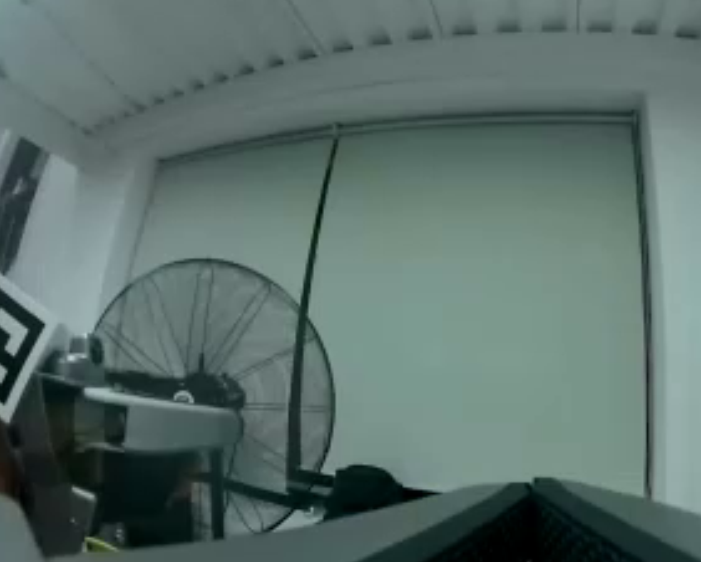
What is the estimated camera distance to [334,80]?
211.6 centimetres

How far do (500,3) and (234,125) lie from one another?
178.7 centimetres

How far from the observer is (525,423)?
140.6cm

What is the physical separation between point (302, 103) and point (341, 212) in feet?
2.29

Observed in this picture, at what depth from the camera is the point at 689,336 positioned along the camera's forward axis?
0.98 metres

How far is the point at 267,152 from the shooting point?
2.62 meters

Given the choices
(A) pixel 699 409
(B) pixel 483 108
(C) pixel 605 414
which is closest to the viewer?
(A) pixel 699 409

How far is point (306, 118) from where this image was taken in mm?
2332

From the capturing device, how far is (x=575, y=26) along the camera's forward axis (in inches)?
56.50

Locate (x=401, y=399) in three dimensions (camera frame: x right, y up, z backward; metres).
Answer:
(0.212, -0.545, -1.722)

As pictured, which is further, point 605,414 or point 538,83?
point 538,83

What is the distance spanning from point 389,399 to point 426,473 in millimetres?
384

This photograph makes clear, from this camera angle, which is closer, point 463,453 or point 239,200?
point 463,453

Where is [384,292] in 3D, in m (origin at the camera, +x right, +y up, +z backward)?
(0.161, -0.055, -1.906)

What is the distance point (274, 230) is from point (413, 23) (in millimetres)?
1381

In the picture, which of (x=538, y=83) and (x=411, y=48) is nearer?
(x=538, y=83)

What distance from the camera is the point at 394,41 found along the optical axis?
1.95m

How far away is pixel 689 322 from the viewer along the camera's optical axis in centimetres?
99.4

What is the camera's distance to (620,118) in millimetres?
1493

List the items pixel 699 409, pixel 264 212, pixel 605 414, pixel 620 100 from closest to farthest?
pixel 699 409
pixel 605 414
pixel 620 100
pixel 264 212

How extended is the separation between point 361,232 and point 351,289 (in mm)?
310

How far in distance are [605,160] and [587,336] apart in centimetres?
91.3

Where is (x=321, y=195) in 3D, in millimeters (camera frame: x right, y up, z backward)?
(-176, 490, -2282)
